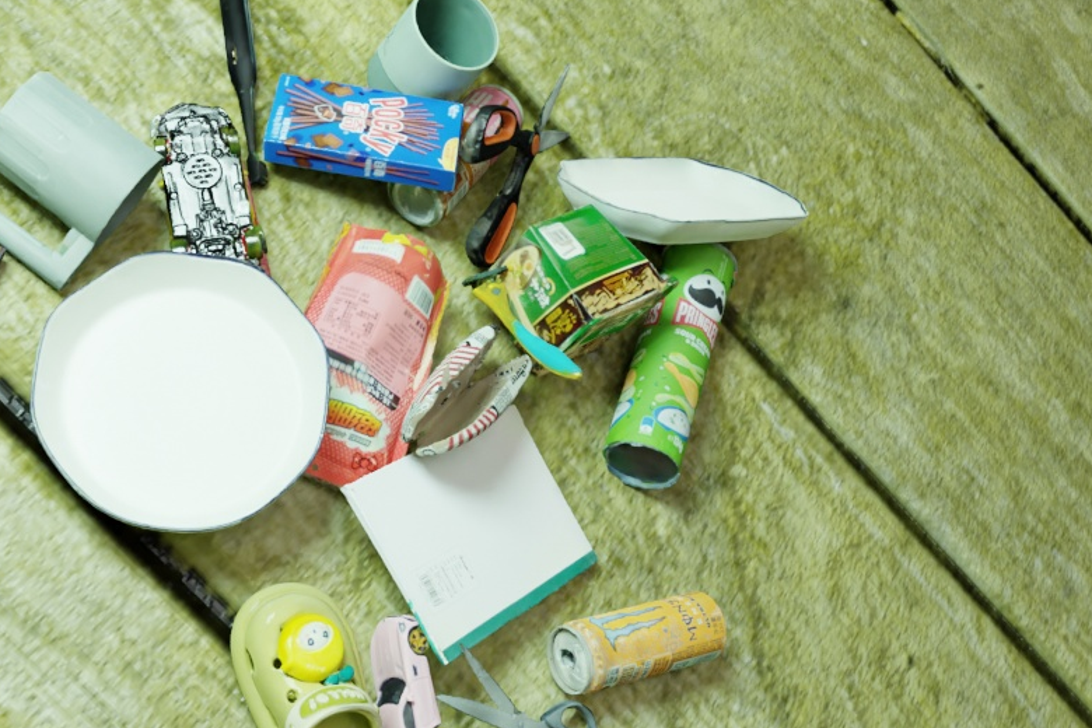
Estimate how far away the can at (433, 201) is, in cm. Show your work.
Opposite edges: (513, 93), (403, 218)
Physical span across the view ≈ 14.5 cm
Span in the image = √((513 − 403)² + (218 − 93)²) = 167 px
Focal length ≈ 1280 px
Distance = focal length × physical span ÷ span in the image = 1280 × 14.5 ÷ 167 = 111.1 cm
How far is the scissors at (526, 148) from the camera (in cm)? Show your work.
Opposite edges: (569, 67), (465, 250)
Physical span across the view ≈ 18.5 cm
Span in the image = √((569 − 465)² + (250 − 67)²) = 210 px
Distance = focal length × physical span ÷ span in the image = 1280 × 18.5 ÷ 210 = 112.8 cm
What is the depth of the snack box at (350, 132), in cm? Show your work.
Opposite edges: (269, 115), (459, 146)
Physical span across the view ≈ 15.8 cm
Span in the image = √((459 − 269)² + (146 − 115)²) = 193 px
Distance = focal length × physical span ÷ span in the image = 1280 × 15.8 ÷ 193 = 104.8 cm
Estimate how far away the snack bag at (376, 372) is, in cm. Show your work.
Opposite edges: (391, 231), (338, 487)
Physical span across the view ≈ 20.4 cm
Span in the image = √((391 − 338)² + (487 − 231)²) = 261 px
Distance = focal length × physical span ÷ span in the image = 1280 × 20.4 ÷ 261 = 100.0 cm
